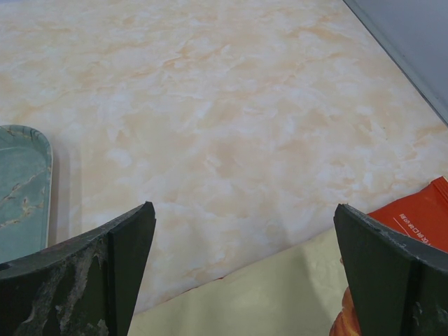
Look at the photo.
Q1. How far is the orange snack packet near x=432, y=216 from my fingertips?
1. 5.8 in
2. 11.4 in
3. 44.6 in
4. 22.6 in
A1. 1

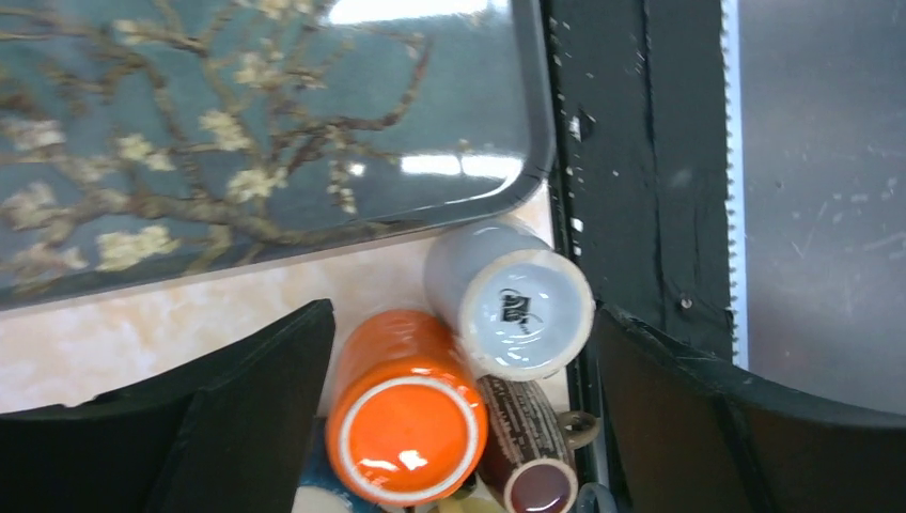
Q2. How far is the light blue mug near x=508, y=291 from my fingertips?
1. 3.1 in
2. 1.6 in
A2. 1

